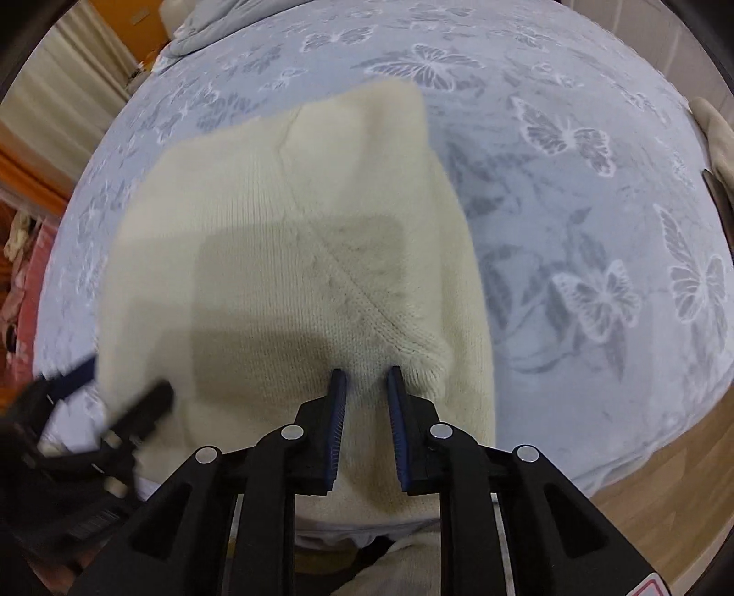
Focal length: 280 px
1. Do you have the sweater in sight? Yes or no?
Yes
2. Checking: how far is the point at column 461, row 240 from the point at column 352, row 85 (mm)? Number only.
240
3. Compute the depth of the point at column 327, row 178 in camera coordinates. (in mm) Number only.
136
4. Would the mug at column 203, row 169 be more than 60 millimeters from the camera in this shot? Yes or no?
Not in this picture
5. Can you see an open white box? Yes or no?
No
